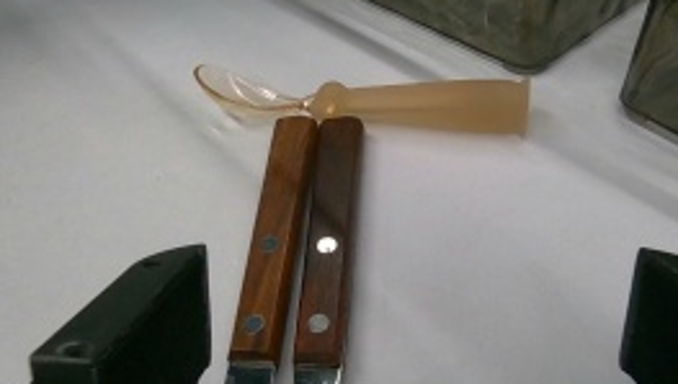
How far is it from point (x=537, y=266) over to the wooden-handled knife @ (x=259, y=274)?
roughly 81 millimetres

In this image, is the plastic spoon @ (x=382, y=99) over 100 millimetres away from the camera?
Yep

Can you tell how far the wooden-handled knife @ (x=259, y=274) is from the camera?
Roughly 162 millimetres.

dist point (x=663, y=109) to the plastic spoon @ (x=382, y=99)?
Around 96 millimetres, point to point.

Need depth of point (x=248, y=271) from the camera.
The camera is 164 millimetres from point (x=248, y=271).

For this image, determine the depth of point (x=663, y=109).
The camera is 187 millimetres from point (x=663, y=109).

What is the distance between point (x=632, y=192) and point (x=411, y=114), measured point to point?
79 millimetres or so.

